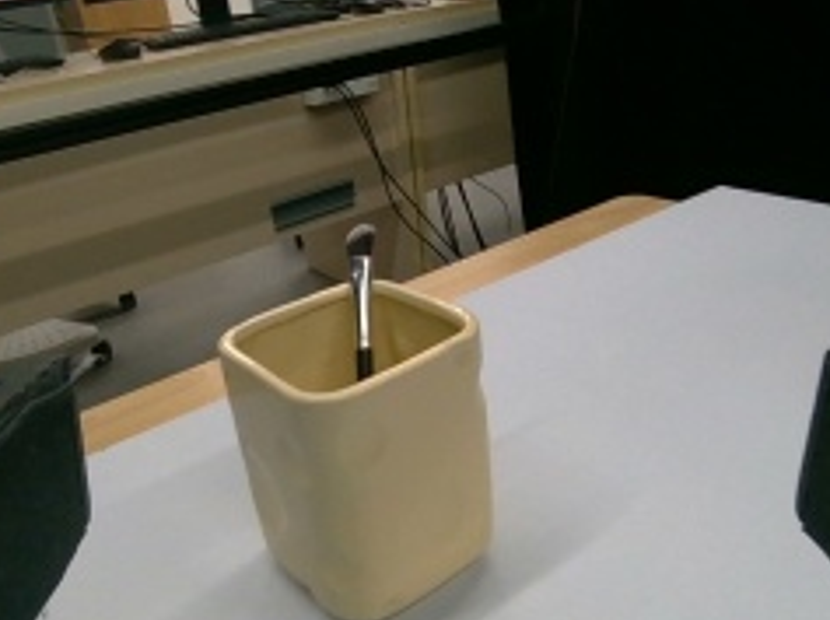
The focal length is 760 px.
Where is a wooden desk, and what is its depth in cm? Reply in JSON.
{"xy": [141, 180], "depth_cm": 145.8}
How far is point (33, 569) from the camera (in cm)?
8.1
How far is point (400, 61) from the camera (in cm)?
132.1
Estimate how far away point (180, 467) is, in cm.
42.1
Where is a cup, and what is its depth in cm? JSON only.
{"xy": [358, 450], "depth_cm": 25.9}
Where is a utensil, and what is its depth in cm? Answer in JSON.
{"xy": [362, 292], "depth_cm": 32.1}
